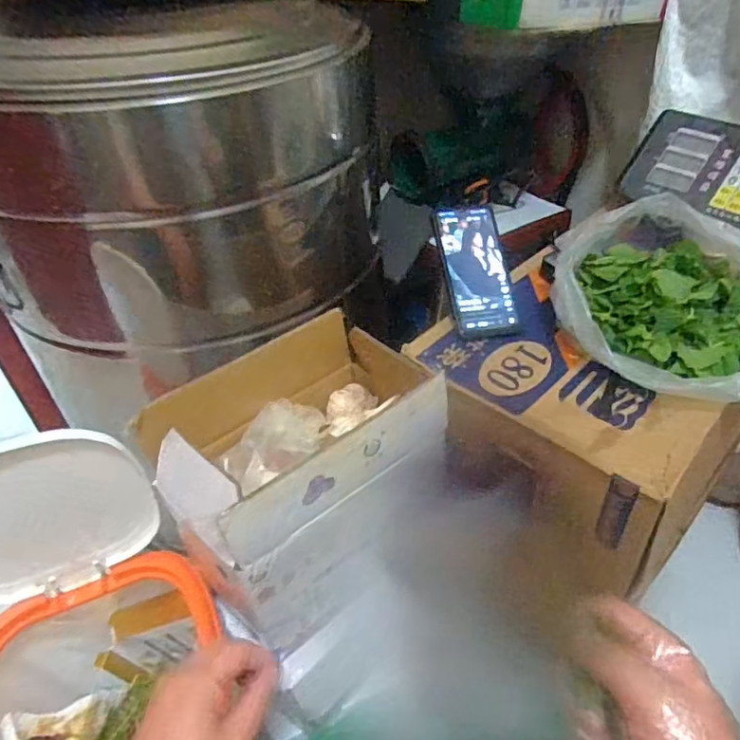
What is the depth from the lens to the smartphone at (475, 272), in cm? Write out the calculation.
Edges: (460, 207), (490, 336)
Real span across the view ≈ 15.1 cm
Apparent span = sqrt((490 - 460)^2 + (336 - 207)^2) = 132 px
Focal length ≈ 590 px
Distance from the camera = focal length * real span / apparent span = 590 * 15.1 / 132 = 67.5 cm
